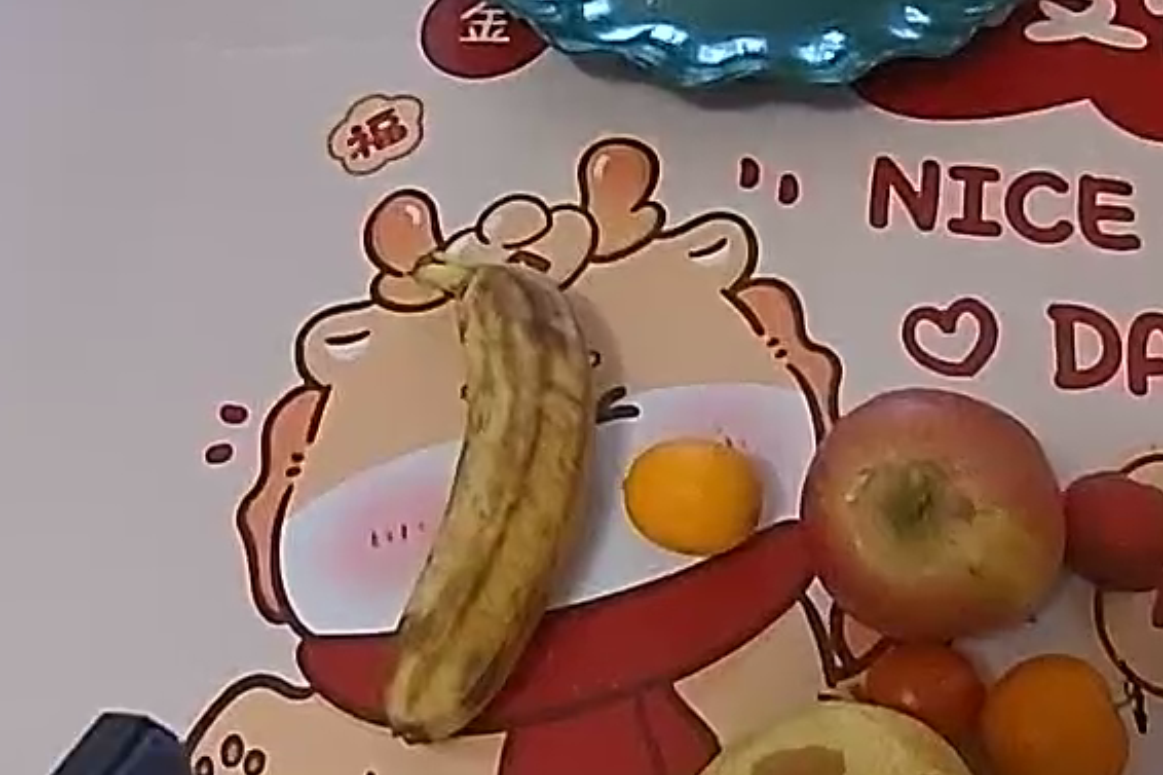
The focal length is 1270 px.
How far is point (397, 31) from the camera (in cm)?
47.6
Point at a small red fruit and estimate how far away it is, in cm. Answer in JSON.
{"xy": [1118, 529], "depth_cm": 31.8}
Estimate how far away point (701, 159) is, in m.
0.432
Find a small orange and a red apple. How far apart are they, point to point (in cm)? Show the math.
Small orange: pixel (695, 494), depth ≈ 33.4 cm
Red apple: pixel (927, 512), depth ≈ 29.7 cm
Difference in the image plane ≈ 5.5 cm
Depth difference = 33.4 - 29.7 = 3.7 cm
Total distance = sqrt(difference in the image plane^2 + depth difference^2) = sqrt(5.5^2 + 3.7^2) = 6.6 cm
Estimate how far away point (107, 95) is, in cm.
46.7
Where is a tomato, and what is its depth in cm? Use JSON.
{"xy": [921, 687], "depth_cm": 30.3}
